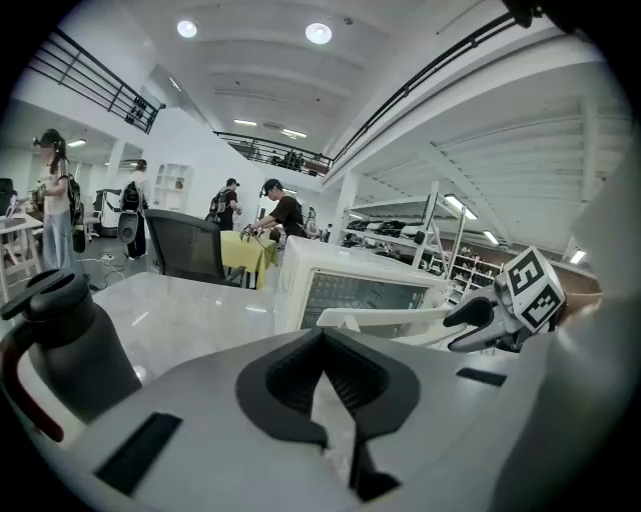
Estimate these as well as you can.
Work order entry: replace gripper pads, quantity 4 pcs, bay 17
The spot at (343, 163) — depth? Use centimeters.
308
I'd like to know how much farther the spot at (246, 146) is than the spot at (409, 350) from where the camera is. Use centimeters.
411
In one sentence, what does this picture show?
It shows a gripper's view of a white tabletop with a dark jug and a white appliance, in a large bright room where several people are standing or working.
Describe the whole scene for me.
A black gripper is in the foreground, with a dark jug on the left and a white microwave-like appliance with a door handle behind it. Further back, several people stand or work in a large white room, near an office chair and a table with a yellow-green cloth. There are railings on an upper level and bright lights on the ceiling.
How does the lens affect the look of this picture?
It is a wide fisheye view, with bent lines and dark corners.
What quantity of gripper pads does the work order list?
4 pcs
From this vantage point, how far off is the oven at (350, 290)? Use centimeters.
55
